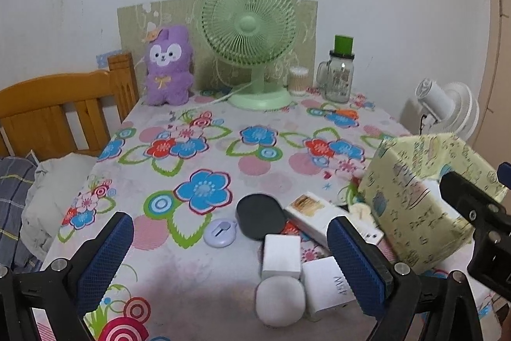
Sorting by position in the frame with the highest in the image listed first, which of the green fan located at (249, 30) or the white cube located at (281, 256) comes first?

the green fan

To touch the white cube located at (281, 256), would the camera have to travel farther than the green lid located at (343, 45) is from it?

no

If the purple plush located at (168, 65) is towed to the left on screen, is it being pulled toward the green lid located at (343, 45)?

no

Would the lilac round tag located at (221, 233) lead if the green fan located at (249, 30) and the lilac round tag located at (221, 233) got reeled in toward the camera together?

yes

